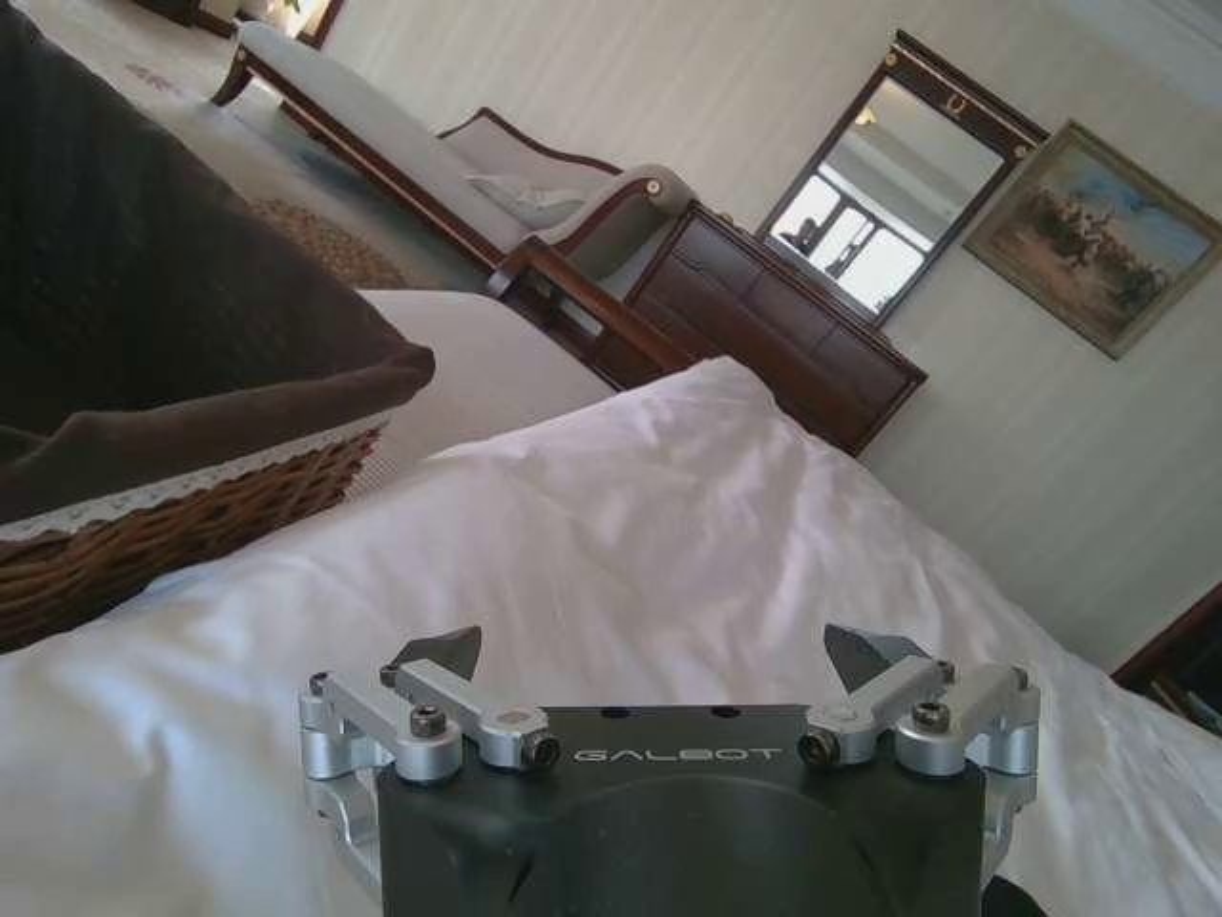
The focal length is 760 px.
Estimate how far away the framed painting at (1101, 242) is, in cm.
299.8
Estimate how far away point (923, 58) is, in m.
2.984
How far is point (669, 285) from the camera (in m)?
3.029
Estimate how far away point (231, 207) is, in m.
0.499
